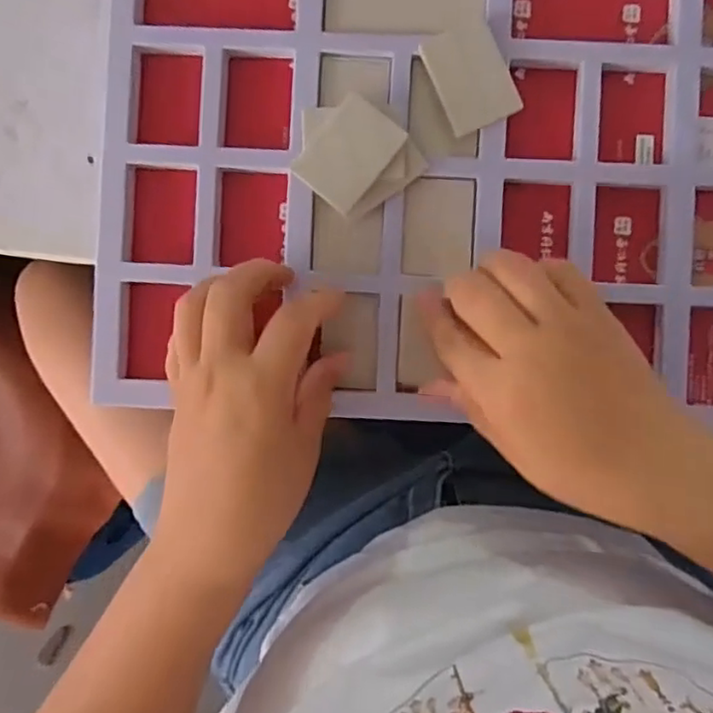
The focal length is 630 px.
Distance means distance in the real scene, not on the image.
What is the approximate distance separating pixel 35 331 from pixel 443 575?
0.401 meters

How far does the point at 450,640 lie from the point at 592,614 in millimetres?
62

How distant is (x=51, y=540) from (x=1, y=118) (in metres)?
0.370

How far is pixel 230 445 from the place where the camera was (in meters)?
0.285

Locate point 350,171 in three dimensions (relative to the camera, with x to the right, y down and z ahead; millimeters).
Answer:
(-2, -97, 321)

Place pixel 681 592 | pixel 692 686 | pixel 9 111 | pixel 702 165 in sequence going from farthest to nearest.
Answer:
pixel 9 111 > pixel 702 165 > pixel 681 592 > pixel 692 686

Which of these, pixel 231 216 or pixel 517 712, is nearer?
pixel 517 712

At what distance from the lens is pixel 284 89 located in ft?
1.114

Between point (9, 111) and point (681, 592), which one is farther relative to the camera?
point (9, 111)

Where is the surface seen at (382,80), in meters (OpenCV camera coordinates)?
(0.015, -0.151, 0.333)

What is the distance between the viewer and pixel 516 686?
238mm

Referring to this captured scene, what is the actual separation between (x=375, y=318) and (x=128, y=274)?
5.53 inches

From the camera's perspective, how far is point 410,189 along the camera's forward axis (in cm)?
33.9

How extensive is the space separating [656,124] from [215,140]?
9.69 inches

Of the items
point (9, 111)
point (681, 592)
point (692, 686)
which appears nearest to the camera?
point (692, 686)

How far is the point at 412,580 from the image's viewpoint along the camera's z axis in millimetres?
323

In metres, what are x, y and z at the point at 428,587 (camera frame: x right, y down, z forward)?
(0.036, 0.110, 0.315)

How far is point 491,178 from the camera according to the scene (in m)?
0.334

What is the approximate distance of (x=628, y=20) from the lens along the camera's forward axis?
1.103ft

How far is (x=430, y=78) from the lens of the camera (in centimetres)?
33.0

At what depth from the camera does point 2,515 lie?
60.5 centimetres

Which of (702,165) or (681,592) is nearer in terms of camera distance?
(681,592)

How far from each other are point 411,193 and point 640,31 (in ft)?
0.524
